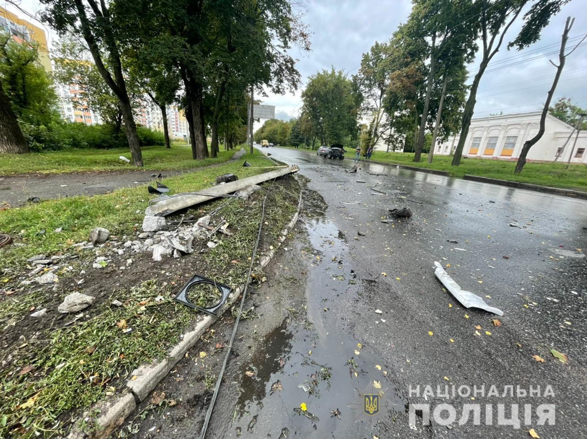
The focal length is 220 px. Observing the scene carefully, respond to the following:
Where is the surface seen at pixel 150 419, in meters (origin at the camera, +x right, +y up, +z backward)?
(-0.90, -1.26, -1.38)

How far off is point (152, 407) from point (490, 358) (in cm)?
264

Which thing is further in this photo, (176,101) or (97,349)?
(176,101)

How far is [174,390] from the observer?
1.55 metres

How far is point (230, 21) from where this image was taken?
9.73 metres

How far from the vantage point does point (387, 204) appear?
672 cm

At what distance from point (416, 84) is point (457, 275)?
23241 millimetres

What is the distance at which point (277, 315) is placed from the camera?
233 centimetres

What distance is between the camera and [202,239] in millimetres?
3232

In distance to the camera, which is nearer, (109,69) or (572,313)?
(572,313)

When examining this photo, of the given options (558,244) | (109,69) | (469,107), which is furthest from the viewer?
(109,69)

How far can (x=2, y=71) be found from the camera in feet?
50.4

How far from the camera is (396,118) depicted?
26.0m

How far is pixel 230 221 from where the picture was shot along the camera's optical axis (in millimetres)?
3883

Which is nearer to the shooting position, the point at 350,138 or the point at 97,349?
the point at 97,349

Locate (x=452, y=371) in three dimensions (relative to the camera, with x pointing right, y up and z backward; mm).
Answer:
(1281, -1226, -1761)

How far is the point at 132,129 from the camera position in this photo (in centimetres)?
923

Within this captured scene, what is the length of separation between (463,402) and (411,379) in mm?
338

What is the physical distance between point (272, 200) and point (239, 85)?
9.32 meters

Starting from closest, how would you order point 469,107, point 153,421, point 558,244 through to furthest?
point 153,421 → point 558,244 → point 469,107

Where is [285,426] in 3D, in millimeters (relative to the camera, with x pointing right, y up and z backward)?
(-48, -1320, -1394)

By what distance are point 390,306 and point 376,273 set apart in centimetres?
66

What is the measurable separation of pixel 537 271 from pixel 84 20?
43.9 ft
